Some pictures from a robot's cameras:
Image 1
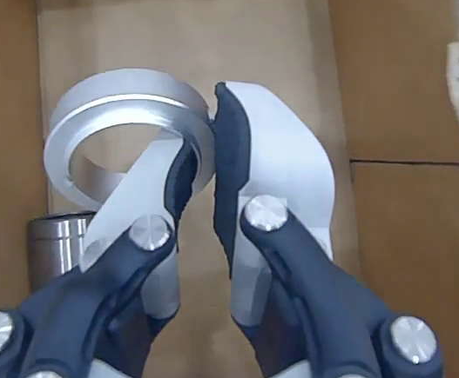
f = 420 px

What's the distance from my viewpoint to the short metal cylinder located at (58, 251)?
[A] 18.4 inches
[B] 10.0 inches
B
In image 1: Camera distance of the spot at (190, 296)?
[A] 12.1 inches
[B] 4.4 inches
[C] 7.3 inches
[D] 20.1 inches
A
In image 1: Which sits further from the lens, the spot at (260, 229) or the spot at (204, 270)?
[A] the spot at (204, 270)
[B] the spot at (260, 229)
A
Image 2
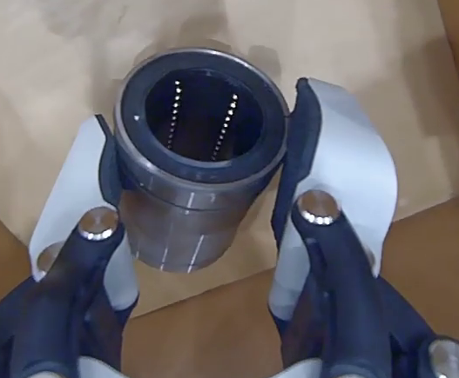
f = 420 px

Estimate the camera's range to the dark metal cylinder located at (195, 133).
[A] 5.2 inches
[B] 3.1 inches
A
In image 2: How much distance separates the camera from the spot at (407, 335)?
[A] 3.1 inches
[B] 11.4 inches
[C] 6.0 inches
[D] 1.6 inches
A
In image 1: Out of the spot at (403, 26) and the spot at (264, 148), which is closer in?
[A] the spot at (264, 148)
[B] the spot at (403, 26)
A
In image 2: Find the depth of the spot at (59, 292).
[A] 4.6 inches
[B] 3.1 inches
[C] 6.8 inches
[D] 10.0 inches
B
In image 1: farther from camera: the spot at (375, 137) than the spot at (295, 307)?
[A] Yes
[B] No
A
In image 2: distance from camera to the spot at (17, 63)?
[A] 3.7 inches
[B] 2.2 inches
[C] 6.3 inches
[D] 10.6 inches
C
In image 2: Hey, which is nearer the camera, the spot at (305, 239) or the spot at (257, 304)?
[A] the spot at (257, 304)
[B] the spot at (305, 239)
B
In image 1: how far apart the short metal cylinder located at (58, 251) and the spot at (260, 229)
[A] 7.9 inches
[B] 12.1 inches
A
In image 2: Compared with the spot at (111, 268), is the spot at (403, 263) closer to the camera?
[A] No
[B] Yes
A
